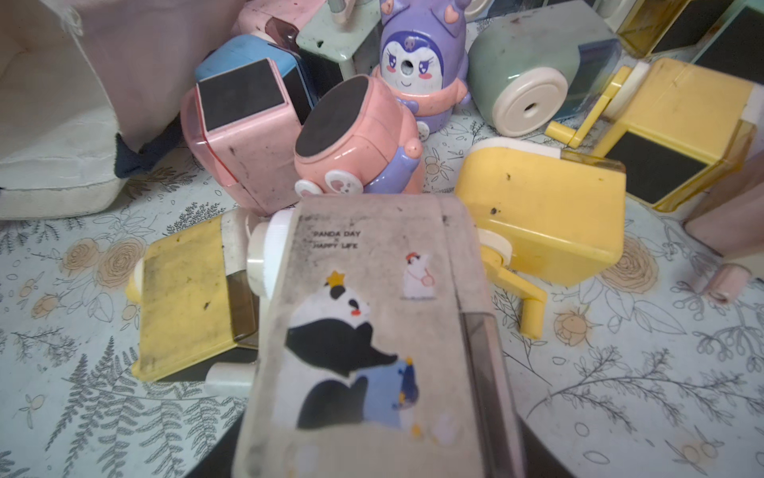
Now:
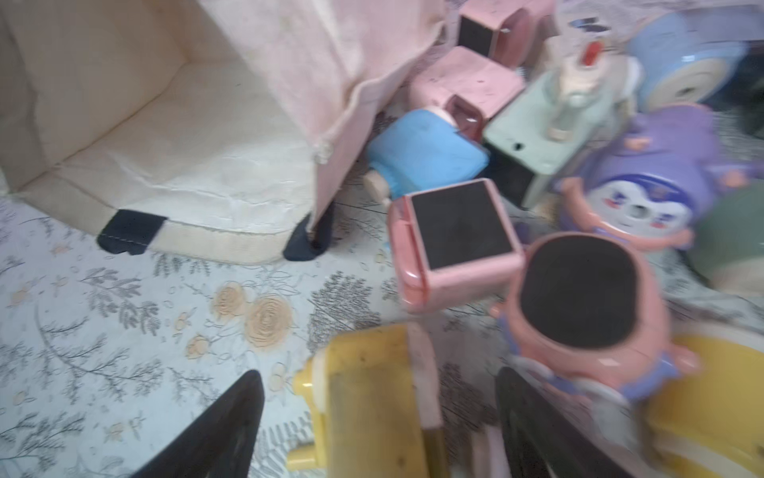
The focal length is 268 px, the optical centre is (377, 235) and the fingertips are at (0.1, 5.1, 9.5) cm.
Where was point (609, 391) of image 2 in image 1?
[342, 174]
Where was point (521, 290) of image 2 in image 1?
[298, 137]
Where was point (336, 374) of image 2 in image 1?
[151, 258]
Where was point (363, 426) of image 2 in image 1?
[173, 290]
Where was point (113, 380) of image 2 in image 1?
out of view
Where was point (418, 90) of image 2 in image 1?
[243, 21]
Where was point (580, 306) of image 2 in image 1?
[330, 125]
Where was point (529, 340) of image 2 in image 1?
[299, 168]
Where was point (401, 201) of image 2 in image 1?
[193, 90]
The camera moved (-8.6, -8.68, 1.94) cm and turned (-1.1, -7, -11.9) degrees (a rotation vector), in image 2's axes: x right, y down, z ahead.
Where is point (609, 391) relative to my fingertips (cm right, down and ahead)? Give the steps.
Same point in image 1: (342, 174)
Lens distortion: small
Corrected for the turn = (342, 174) rotated by (1.1, 7, 11.9) degrees = (388, 166)
Parallax in y = 166 − 391 = -225 px
Pixels from centre = 166 − 235 = -69 px
Depth = (focal length × move down − pixels from centre × move ahead) ÷ parallax = (268 × (-8.68) − (-69) × 1.94) ÷ (-225) = (-2326.24 − (-133.86)) ÷ (-225) = -2192.38 ÷ (-225) = 9.7 cm
Right of the camera ≈ 8.4 cm
Down from the camera ≈ 5.3 cm
Offset = (right, down, depth) − fingertips = (8.4, 5.3, 9.7) − (0.1, 5.1, 9.5) = (8.3, 0.2, 0.2) cm
Between the fingers? no
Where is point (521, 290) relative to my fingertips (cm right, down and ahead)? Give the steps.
Same point in image 1: (298, 137)
Lens distortion: small
Corrected for the turn = (298, 137) rotated by (1.1, 7, 11.9) degrees = (354, 123)
Parallax in x = 354 − 521 = -167 px
Pixels from centre = 354 − 377 = -23 px
Depth = (focal length × move right − pixels from centre × move ahead) ÷ parallax = (268 × (-8.6) − (-23) × 1.94) ÷ (-167) = (-2304.8 − (-44.62)) ÷ (-167) = -2260.18 ÷ (-167) = 13.5 cm
Right of the camera ≈ 7.3 cm
Down from the camera ≈ 2.6 cm
Offset = (right, down, depth) − fingertips = (7.3, 2.6, 13.5) − (0.1, 5.1, 9.5) = (7.2, -2.5, 4.0) cm
Between the fingers? no
